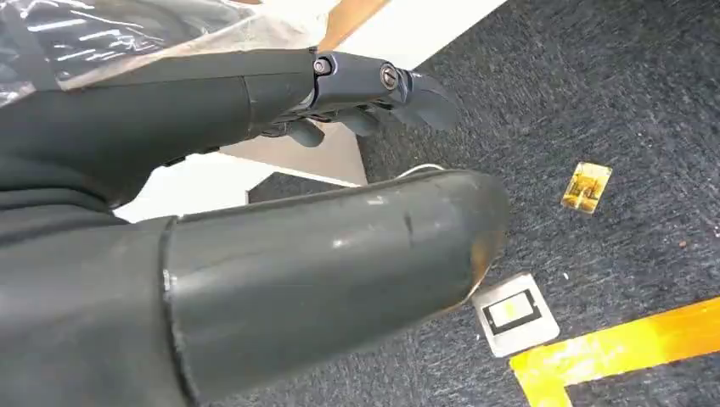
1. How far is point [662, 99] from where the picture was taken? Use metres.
0.589 metres
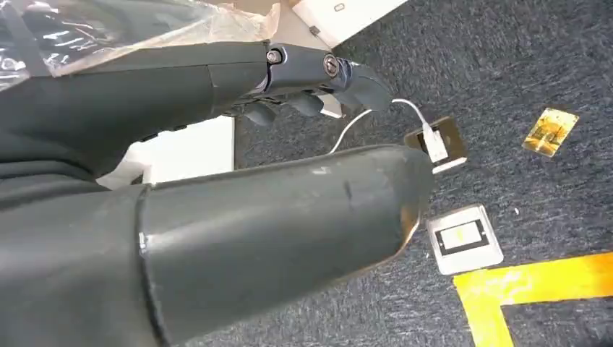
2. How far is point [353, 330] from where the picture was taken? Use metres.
0.674 metres
